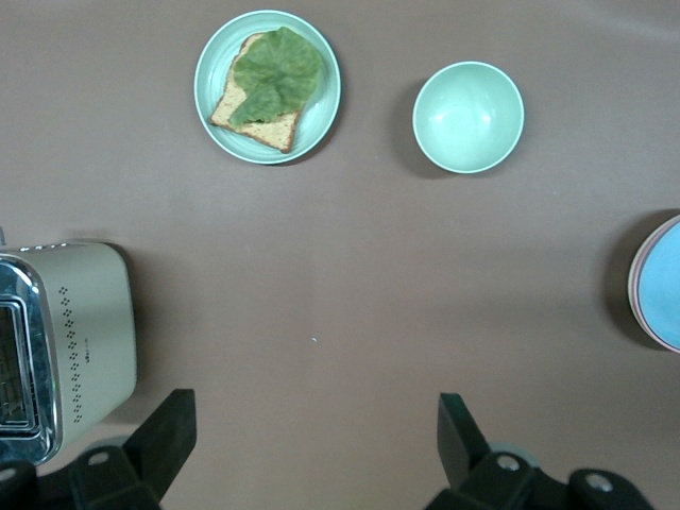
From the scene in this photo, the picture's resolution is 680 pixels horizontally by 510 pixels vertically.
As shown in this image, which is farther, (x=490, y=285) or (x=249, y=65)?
(x=490, y=285)

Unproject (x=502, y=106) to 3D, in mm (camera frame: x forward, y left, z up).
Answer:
(526, -204, 196)

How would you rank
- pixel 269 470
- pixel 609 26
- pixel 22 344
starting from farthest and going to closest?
1. pixel 269 470
2. pixel 609 26
3. pixel 22 344

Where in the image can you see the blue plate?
(666, 287)

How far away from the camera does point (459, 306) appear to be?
589 millimetres

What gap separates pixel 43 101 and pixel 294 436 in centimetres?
62.0

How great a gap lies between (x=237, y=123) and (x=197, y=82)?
8.3cm

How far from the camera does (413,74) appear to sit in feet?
1.821

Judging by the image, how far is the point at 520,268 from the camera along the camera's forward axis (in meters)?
0.576

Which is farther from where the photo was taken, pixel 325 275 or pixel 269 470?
pixel 269 470

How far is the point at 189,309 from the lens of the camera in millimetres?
618

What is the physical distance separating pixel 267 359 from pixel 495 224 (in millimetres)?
385

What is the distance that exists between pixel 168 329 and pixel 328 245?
0.278 meters

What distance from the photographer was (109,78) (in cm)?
58.4

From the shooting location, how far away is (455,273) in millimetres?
584

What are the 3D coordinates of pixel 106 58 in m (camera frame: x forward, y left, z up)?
(0.581, 0.337, 0.286)

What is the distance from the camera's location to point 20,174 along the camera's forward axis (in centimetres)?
61.0

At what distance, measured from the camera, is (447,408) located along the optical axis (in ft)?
0.450
